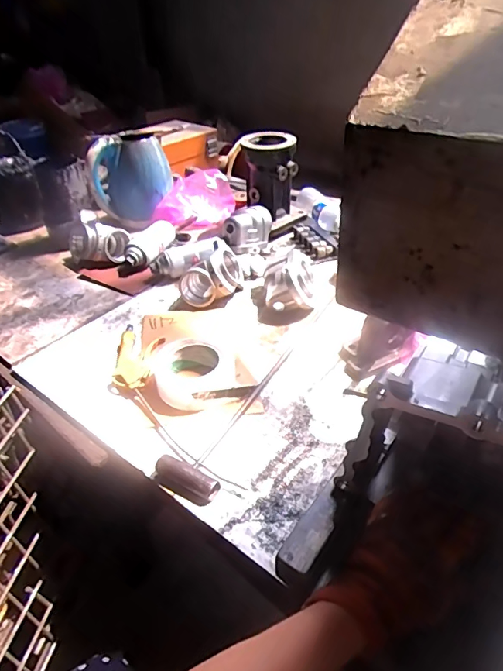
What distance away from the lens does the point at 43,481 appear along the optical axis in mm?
750

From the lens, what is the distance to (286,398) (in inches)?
27.06

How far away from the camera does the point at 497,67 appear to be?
20.3 cm

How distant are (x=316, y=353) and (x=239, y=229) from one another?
362mm

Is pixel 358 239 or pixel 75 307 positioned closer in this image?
pixel 358 239

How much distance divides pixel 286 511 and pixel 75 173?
91.2 centimetres

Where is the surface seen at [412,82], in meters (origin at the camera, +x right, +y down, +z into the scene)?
(0.075, -0.118, 0.215)

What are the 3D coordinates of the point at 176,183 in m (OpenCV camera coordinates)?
(-0.201, -0.410, 1.242)

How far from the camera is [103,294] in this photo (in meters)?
0.94

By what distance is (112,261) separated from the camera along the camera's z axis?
1.03m

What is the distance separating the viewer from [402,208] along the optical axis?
0.23 metres

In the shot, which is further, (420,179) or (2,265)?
(2,265)

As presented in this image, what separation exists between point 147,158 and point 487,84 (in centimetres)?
104.0

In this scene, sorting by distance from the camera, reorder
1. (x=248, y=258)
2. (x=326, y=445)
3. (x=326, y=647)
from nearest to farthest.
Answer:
(x=326, y=647)
(x=326, y=445)
(x=248, y=258)

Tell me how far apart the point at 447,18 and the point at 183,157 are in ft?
3.97

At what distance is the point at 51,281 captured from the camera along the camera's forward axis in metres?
0.98

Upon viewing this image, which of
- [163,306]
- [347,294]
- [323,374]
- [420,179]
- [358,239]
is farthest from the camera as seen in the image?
[163,306]

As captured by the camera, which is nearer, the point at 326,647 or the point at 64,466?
the point at 326,647

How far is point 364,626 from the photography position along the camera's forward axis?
1.227 feet

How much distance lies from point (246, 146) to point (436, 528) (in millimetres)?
902

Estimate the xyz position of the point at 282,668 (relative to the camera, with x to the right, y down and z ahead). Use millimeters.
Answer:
(22, 233, 323)

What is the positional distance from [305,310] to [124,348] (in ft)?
1.08

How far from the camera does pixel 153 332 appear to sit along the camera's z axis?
0.83 m
